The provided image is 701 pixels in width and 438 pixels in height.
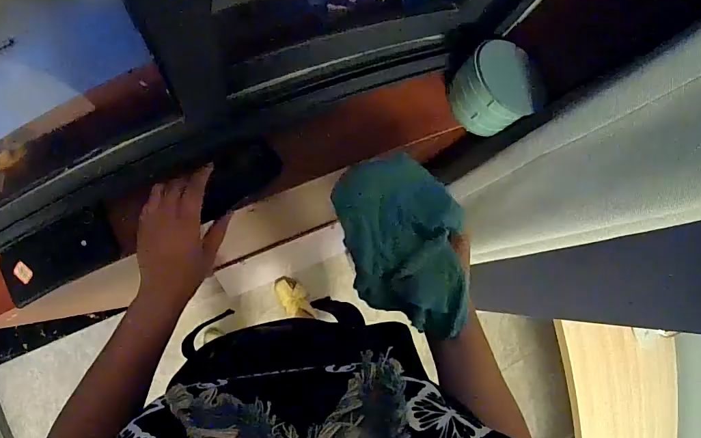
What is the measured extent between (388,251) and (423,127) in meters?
0.208

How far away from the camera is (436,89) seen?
56.0 centimetres

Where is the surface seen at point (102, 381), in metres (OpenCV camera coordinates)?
(-0.236, 0.157, 0.332)

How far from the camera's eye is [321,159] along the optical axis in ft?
1.663

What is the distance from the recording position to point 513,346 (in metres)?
1.579

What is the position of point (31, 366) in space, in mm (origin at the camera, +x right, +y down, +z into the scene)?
(-1186, 544, 1173)

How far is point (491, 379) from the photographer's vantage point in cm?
42.9

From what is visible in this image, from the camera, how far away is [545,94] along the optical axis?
1.577 ft

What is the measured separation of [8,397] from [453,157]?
1.738 m

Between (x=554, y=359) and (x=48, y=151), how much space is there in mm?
1609

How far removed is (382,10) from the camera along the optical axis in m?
0.519

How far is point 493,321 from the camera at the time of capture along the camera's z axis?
1583 millimetres

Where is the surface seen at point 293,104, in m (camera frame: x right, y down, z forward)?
(-0.062, -0.136, 0.483)

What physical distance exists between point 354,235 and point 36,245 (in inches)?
14.94

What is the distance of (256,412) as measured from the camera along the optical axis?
0.678 ft

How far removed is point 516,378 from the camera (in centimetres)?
170.3
